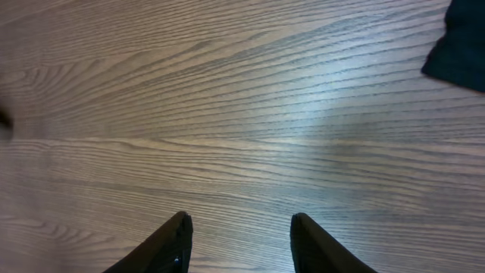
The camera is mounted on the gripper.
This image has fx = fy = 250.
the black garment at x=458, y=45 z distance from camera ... 20.5 centimeters
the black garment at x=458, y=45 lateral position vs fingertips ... 18.3 centimeters right
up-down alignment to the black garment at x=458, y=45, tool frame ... 5.5 centimeters up
